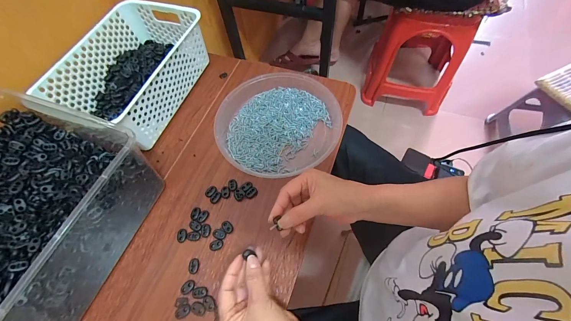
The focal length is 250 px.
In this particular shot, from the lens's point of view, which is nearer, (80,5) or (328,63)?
(80,5)

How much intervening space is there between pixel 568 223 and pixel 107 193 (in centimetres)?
48.6

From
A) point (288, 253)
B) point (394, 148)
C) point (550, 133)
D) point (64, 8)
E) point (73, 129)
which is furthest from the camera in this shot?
point (394, 148)

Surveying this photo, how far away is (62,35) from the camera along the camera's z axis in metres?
0.514

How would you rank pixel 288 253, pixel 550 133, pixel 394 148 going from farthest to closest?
1. pixel 394 148
2. pixel 288 253
3. pixel 550 133

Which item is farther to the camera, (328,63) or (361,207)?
(328,63)

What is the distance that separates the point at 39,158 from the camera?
41.4 centimetres

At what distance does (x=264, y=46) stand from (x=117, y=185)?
1136mm

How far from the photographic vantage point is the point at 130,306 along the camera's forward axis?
15.02 inches

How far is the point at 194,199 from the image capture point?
1.492 feet

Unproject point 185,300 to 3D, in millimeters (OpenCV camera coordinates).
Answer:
(-147, 207, 371)

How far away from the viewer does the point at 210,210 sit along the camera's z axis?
17.11 inches

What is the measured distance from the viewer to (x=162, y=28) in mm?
586

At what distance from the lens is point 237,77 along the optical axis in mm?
575

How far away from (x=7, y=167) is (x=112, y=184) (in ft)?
0.649

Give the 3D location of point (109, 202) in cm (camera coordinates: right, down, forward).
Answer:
(-24.9, 5.9, 35.5)

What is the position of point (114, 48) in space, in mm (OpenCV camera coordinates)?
(-381, -249, 561)

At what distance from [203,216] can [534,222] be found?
0.411 metres

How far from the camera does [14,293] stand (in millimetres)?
260

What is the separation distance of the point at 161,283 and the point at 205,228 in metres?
0.101

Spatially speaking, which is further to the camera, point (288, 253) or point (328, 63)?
point (328, 63)

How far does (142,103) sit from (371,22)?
142.5 centimetres

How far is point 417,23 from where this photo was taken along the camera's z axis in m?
0.848
